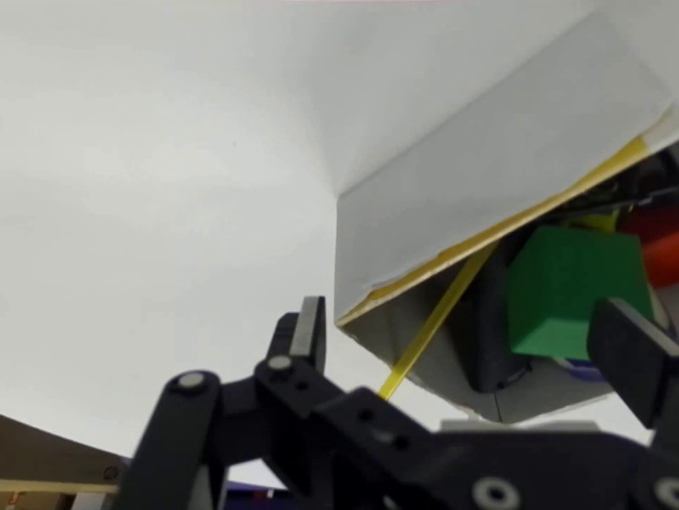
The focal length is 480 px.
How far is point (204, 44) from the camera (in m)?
0.243
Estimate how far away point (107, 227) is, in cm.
33.4
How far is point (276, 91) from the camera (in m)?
0.262
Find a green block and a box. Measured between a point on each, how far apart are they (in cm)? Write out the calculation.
Green block: pixel (576, 266), depth ~ 22.0 cm
Box: pixel (579, 115), depth ~ 20.0 cm
Gap in the image plane ~ 6.3 cm
Depth gap = 22.0 - 20.0 = 2.0 cm
Straight-line distance = sqrt(gap in the image plane**2 + depth gap**2) = sqrt(6.3**2 + 2.0**2) = 6.6 cm
